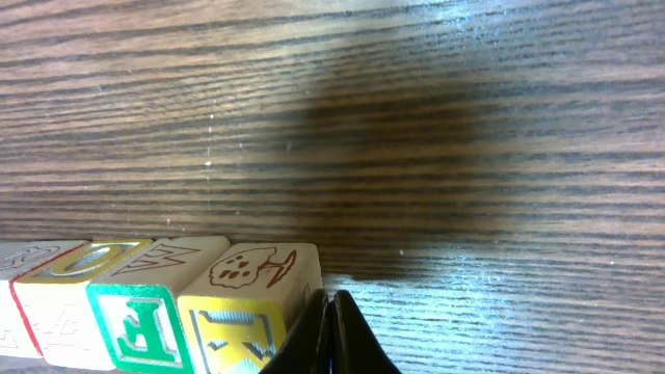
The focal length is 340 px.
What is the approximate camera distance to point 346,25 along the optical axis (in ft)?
0.281

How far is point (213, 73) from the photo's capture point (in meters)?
0.098

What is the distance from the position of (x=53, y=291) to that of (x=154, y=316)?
0.034 meters

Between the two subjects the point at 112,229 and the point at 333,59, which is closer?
the point at 333,59

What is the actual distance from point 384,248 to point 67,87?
0.383 ft

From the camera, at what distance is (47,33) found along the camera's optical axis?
0.351ft

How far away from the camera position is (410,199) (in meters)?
0.095

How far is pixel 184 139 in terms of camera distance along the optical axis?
0.106 m

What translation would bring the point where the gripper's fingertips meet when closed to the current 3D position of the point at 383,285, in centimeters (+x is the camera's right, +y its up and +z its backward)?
(1.7, 0.4, -1.0)

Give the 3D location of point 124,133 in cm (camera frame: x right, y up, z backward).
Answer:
(-6.8, 1.7, -11.1)

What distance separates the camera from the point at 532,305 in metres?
0.096

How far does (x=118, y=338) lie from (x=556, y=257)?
12.4 cm

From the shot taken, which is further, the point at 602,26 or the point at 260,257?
the point at 260,257

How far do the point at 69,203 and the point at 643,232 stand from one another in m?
0.182

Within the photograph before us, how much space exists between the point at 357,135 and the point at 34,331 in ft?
0.383

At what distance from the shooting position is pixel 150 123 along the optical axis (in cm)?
10.8

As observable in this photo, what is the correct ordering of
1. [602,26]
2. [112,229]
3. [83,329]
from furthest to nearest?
[112,229] > [83,329] > [602,26]

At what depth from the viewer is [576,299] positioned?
3.63 inches

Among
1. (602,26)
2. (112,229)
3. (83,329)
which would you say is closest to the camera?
(602,26)

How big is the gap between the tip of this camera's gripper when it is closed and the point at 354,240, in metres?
0.021

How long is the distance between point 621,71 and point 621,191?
2.9cm

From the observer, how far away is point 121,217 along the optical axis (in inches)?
4.81

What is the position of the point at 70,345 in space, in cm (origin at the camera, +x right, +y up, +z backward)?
(-7.9, -4.9, -10.2)

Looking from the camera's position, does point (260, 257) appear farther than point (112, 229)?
No

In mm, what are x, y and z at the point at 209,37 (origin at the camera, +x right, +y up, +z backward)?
(-34, 42, -95)

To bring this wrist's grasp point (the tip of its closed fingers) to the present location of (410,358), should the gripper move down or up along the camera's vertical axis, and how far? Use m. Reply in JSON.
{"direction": "down", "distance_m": 0.022}

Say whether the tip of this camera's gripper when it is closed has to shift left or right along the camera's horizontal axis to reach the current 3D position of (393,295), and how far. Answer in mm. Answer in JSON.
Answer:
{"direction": "right", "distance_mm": 20}
